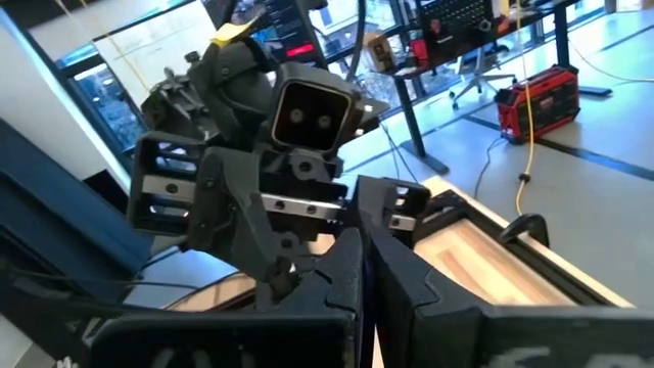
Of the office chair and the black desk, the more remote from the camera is the office chair.
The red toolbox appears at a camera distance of 217.4 centimeters.
